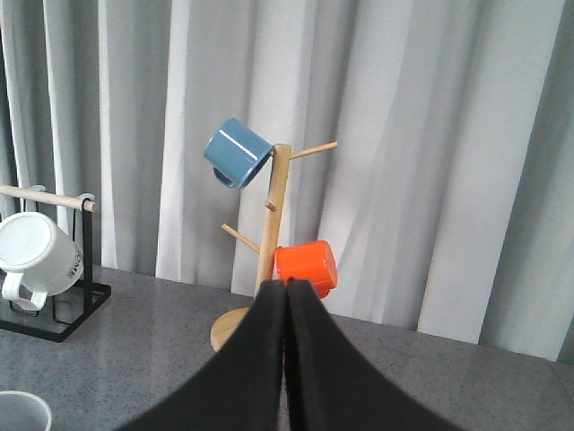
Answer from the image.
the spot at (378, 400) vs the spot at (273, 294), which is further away the spot at (273, 294)
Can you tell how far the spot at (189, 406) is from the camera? around 0.061 metres
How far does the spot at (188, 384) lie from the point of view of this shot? around 0.068 metres
